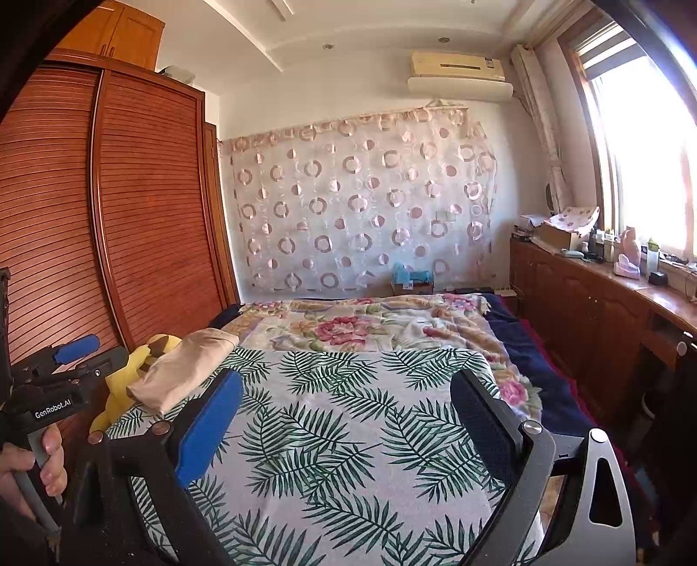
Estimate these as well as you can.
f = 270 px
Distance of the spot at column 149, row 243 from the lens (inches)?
about 30.2 inches
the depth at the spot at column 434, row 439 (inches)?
about 9.8 inches
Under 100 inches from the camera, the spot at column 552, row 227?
yes
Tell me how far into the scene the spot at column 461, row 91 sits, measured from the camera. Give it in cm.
about 140.7 centimetres
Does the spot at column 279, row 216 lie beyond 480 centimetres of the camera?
no
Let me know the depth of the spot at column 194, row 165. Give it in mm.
about 988 millimetres
